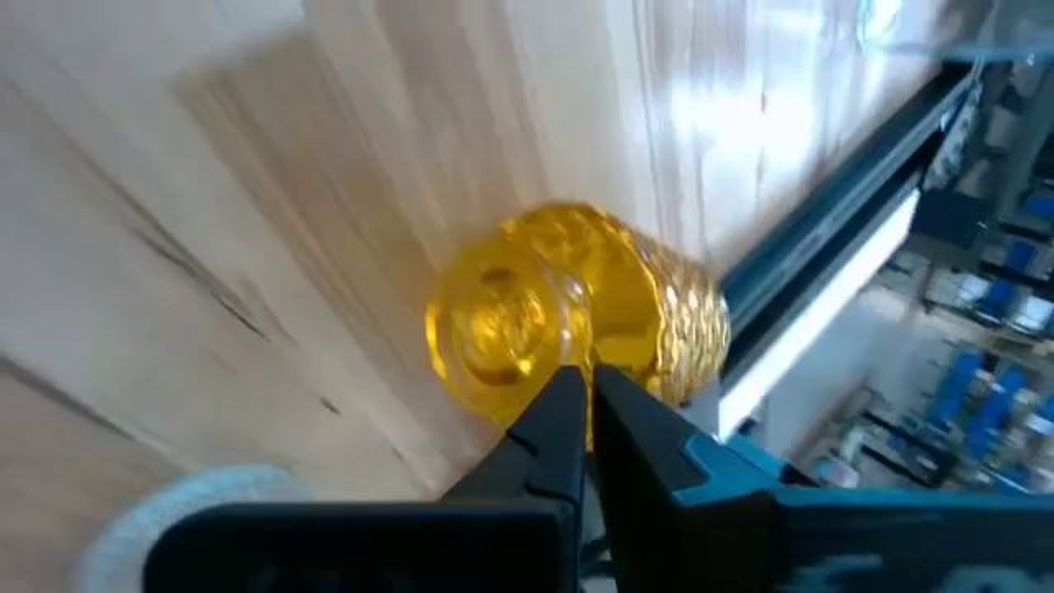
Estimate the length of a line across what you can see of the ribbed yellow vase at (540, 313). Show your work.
True size ≈ 9.0 cm
Edge pixels: (427, 327), (718, 292)
Apparent size = √((718 - 427)² + (327 - 292)²) = 293 px
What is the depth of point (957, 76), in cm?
39.0
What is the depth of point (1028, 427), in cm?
416.1
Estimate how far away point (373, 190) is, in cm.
14.5
